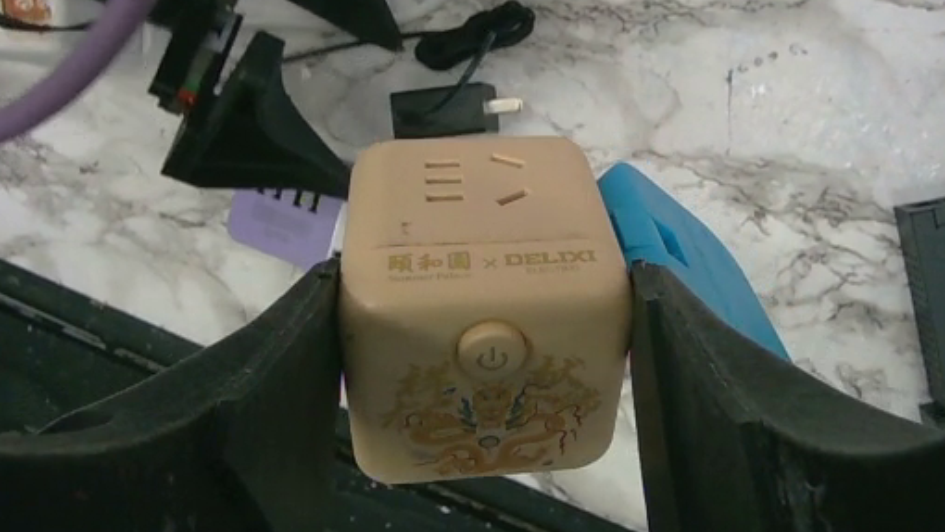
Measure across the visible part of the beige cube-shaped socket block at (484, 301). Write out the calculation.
Actual size ≈ 7.4 cm
Opposite edges: (474, 136), (495, 475)
Size in pixels = sqrt((495 - 474)^2 + (475 - 136)^2) = 340 px
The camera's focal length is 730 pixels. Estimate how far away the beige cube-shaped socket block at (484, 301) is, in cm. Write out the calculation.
Depth = focal length * actual size / size in pixels = 730 * 7.4 / 340 = 15.9 cm
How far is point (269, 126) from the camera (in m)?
0.28
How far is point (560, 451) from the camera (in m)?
0.15
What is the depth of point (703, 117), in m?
0.38
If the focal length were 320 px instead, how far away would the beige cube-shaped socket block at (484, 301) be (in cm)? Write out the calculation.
Depth = focal length * actual size / size in pixels = 320 * 7.4 / 340 = 7.0 cm
